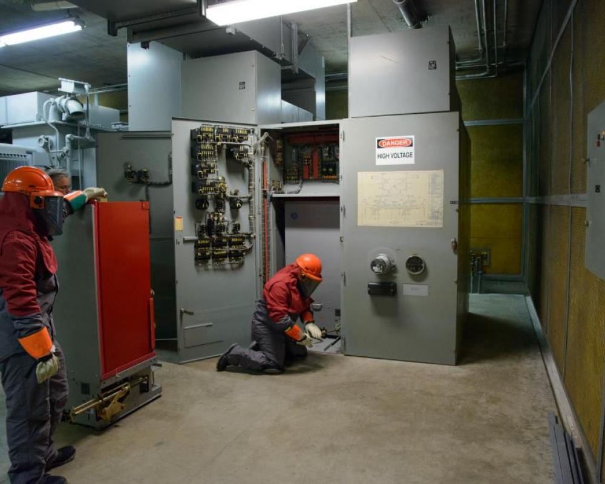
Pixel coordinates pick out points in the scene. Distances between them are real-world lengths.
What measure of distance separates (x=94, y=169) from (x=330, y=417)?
5.01 metres

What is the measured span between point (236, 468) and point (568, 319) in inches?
81.5

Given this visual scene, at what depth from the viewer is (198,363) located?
3.94 m

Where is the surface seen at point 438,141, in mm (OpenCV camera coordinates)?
(1086, -800, 3656)

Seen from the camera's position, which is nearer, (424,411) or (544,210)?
(424,411)

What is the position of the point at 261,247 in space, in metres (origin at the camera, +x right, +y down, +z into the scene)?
(-0.39, 0.05, 4.28)

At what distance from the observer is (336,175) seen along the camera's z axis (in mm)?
4367

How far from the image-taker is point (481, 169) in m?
6.93

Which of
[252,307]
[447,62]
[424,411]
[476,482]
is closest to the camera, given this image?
[476,482]

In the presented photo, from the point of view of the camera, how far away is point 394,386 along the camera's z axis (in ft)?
11.1

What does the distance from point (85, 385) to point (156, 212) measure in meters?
2.11

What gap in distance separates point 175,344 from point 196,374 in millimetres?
940

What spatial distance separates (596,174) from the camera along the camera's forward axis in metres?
1.98

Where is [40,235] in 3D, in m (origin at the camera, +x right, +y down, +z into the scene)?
(-1.33, -0.03, 2.31)

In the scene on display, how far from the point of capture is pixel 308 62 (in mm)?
5543

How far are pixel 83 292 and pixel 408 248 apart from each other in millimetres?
2450

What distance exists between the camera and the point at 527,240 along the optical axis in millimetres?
6238

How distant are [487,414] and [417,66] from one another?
2620 mm

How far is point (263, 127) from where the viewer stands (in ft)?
13.7

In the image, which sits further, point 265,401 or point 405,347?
point 405,347

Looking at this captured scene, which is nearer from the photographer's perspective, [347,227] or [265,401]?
[265,401]

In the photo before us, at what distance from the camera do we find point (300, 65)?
17.3 ft

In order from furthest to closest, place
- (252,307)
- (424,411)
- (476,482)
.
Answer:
(252,307) → (424,411) → (476,482)
